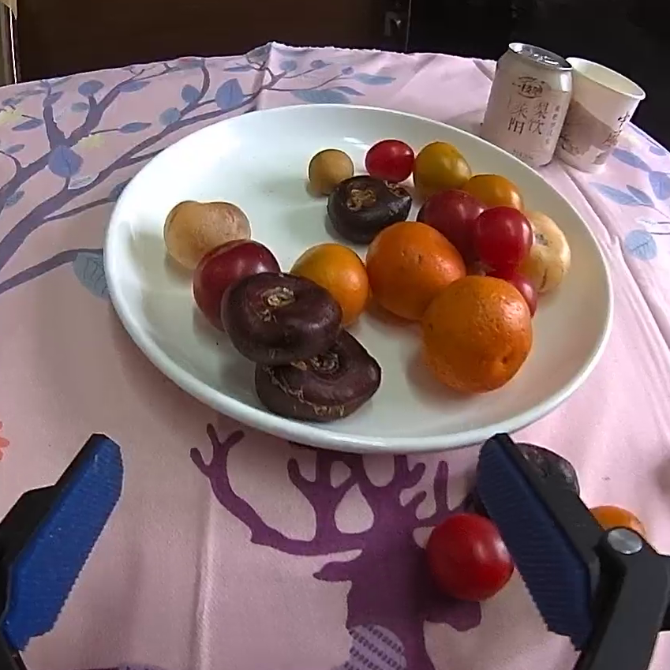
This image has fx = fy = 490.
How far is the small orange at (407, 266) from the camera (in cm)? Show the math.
Physical size ≈ 4.1 cm
Edge pixels: (375, 299), (441, 234)
Apparent size = √((441 − 375)² + (299 − 234)²) = 93 px
Depth = focal length × physical size ÷ apparent size = 490 × 4.1 ÷ 93 = 21.6 cm
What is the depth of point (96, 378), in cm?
20.0
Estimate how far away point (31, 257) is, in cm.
25.0
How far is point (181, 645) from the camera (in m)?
0.130
